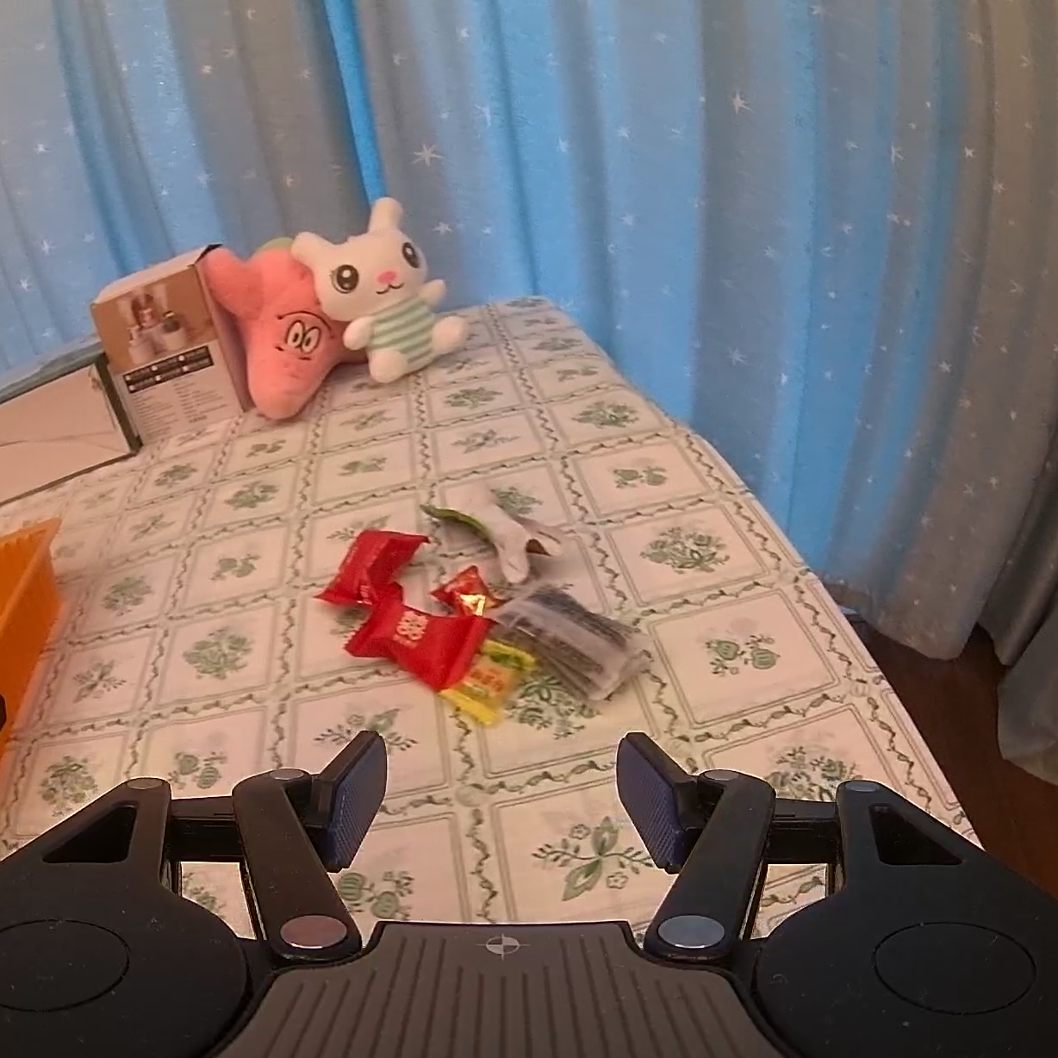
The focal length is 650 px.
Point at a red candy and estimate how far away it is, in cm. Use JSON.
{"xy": [376, 557], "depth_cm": 39.3}
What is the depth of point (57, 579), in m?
0.49
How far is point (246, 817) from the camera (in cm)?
7.9
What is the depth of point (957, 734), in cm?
103.4
